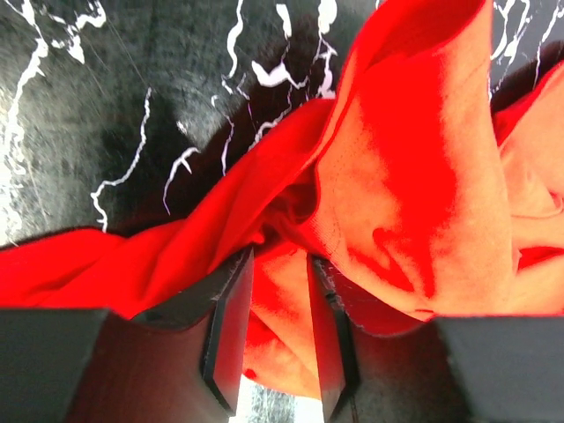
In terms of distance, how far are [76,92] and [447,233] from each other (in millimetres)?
151

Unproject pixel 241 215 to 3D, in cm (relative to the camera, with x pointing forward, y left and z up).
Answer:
(12.7, 1.6, 0.0)

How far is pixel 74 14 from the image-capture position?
0.10 meters

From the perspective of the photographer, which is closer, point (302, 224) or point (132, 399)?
point (132, 399)

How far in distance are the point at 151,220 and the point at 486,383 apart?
0.12m

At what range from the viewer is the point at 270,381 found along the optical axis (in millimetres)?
174

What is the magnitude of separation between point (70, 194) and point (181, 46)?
0.06 metres

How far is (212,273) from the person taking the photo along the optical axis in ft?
0.36

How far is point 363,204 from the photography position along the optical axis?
150mm

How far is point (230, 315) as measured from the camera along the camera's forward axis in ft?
0.34

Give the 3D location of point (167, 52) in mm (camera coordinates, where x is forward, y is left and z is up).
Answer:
(116, 39, 55)

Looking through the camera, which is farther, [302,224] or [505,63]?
[505,63]

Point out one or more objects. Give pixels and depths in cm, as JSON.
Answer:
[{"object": "red t-shirt", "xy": [414, 176], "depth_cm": 14.0}]

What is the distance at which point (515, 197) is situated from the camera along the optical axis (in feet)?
0.70

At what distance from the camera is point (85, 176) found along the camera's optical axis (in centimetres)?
11.6

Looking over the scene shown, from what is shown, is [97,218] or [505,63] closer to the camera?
[97,218]

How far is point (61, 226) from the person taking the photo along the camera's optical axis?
0.386 ft

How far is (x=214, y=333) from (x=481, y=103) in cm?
11.7
